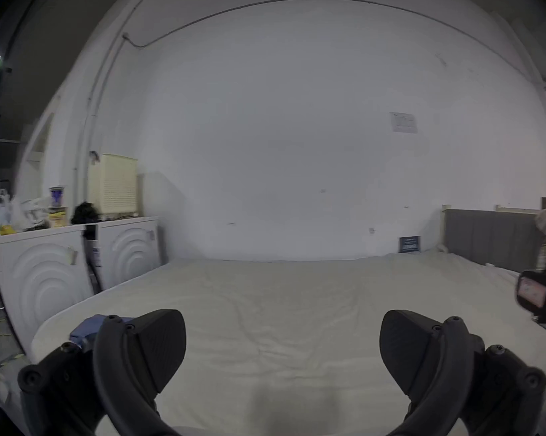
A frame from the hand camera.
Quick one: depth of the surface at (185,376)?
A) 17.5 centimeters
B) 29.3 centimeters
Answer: B
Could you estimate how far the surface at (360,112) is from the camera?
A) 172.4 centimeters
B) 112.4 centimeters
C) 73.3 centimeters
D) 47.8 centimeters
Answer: B
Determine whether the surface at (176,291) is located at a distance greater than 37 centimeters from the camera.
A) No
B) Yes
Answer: B
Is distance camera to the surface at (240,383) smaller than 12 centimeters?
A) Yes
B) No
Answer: B
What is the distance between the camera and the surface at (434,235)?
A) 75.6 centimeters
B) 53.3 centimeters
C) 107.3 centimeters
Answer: C
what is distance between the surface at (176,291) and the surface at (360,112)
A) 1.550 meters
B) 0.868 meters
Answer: A
